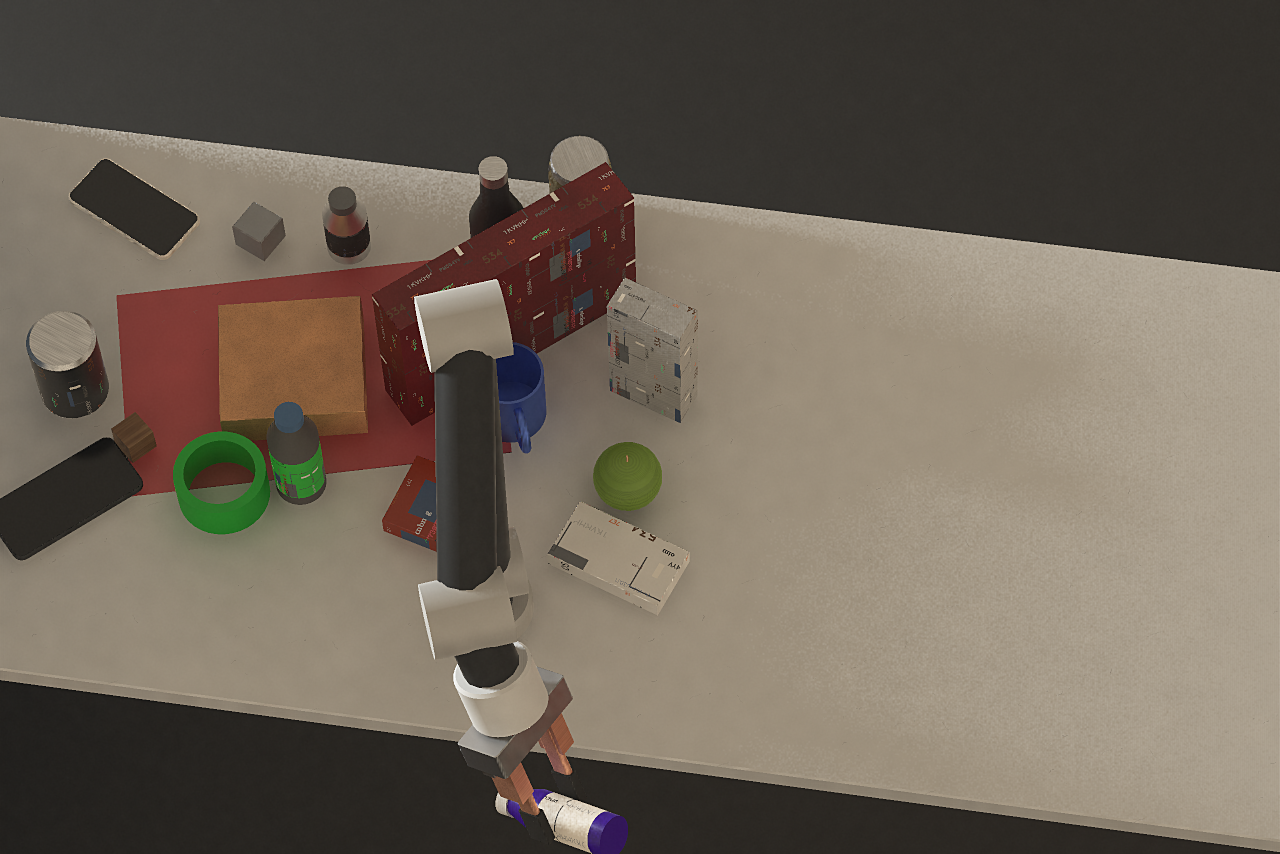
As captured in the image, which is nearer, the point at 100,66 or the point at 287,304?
the point at 287,304

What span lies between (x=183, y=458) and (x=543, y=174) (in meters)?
1.368

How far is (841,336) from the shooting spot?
408.8cm

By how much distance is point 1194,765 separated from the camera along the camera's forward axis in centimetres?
383.5

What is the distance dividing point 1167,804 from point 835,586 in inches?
16.29

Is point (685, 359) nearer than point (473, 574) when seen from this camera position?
No

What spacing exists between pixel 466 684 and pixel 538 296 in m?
0.677

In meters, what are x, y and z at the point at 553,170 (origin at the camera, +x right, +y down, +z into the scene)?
(-0.093, -0.276, 4.048)

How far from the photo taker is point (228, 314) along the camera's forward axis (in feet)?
13.300

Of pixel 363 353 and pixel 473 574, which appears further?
pixel 363 353

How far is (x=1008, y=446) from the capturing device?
4.019 metres

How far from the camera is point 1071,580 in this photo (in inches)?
155.10

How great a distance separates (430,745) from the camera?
15.781ft

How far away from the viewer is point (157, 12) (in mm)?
5376

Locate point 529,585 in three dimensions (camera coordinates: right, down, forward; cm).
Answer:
(-11.5, 16.5, 390.8)

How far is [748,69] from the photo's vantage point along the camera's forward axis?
5316mm

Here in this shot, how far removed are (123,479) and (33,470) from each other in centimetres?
10.1
